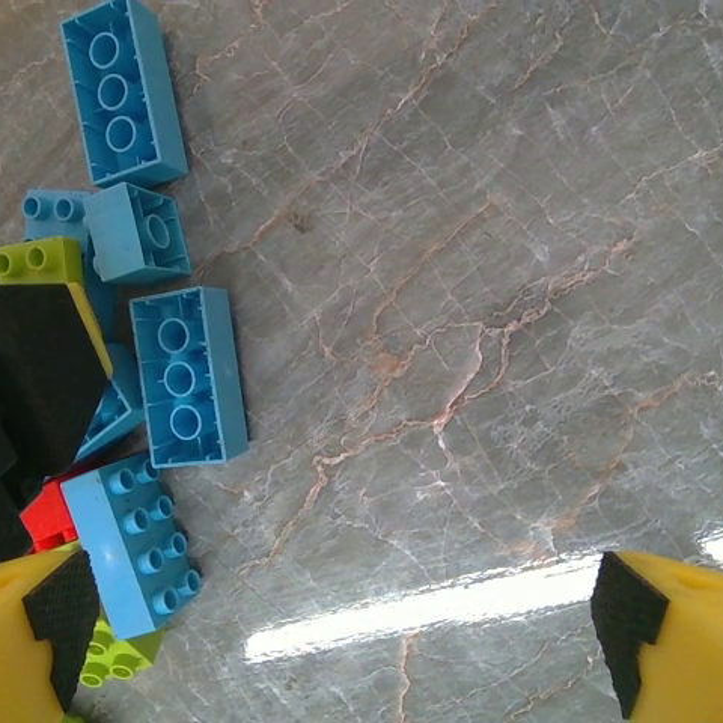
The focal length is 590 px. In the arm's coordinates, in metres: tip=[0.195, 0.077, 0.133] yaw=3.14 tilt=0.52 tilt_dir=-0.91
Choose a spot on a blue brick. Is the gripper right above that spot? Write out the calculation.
Blue brick: pixel (112, 41)
Spot straight below the gripper: (456, 438)
Offset right in the image ≈ -0.126 m
Offset up in the image ≈ 0.148 m
Image right, in the arm's axes = (cos(yaw), sin(yaw)) = (cos(3.14), sin(3.14)) = (-1.000, 0.002)
Image up, in the arm's axes = (-sin(yaw), cos(yaw)) = (-0.002, -1.000)
Move = offset right × image right + offset up × image up = -0.126 × (-1.000, 0.002) + 0.148 × (-0.002, -1.000) = (0.126, -0.148) m
Target = tip + move = (0.195, 0.077) + (0.126, -0.148) = (0.321, -0.071) m
Length of the move = √(0.126² + (-0.148)²) = 0.194 m
Lined up (within 0.02 m)? 0.194 ≥ 0.02, so no
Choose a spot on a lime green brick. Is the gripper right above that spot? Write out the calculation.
Lime green brick: pixel (48, 259)
Spot straight below the gripper: (456, 438)
Offset right in the image ≈ -0.142 m
Offset up in the image ≈ 0.065 m
Image right, in the arm's axes = (cos(yaw), sin(yaw)) = (cos(3.14), sin(3.14)) = (-1.000, 0.002)
Image up, in the arm's axes = (-sin(yaw), cos(yaw)) = (-0.002, -1.000)
Move = offset right × image right + offset up × image up = -0.142 × (-1.000, 0.002) + 0.065 × (-0.002, -1.000) = (0.142, -0.065) m
Target = tip + move = (0.195, 0.077) + (0.142, -0.065) = (0.337, 0.012) m
Length of the move = √(0.142² + (-0.065)²) = 0.156 m
Lined up (within 0.02 m)? 0.156 ≥ 0.02, so no
